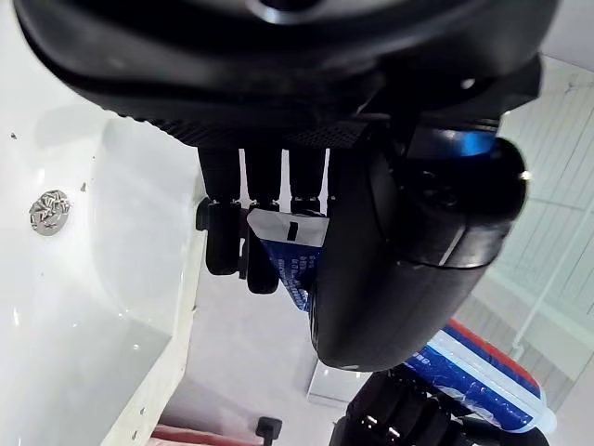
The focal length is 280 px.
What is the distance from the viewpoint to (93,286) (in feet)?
1.43

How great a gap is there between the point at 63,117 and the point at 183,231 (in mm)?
204

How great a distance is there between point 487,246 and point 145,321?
0.55m

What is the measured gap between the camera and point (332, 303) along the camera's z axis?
0.231 ft

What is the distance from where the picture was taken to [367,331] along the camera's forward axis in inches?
2.64

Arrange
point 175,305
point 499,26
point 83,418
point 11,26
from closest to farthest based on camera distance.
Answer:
1. point 499,26
2. point 11,26
3. point 83,418
4. point 175,305

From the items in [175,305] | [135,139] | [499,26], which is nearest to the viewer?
[499,26]

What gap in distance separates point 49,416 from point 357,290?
0.44 metres

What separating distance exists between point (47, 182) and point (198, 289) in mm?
328

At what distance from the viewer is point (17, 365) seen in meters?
0.32

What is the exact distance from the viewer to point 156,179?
424 mm

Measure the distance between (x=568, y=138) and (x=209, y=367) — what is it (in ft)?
3.09

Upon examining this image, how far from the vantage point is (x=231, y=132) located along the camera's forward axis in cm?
8.3

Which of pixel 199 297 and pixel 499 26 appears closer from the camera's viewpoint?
pixel 499 26

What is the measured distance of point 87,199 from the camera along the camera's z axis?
0.40 m

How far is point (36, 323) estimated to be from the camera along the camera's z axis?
35.2cm

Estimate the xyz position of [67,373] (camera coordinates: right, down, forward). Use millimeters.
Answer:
(-305, 174, 361)

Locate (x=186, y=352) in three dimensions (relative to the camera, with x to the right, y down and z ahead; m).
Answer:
(-0.263, 0.251, 0.611)

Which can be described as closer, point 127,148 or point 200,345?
point 127,148

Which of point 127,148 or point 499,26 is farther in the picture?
point 127,148

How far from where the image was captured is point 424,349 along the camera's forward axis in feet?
0.47

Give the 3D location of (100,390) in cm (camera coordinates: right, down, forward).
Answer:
(-27.0, 20.1, 37.2)

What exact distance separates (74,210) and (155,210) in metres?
0.10
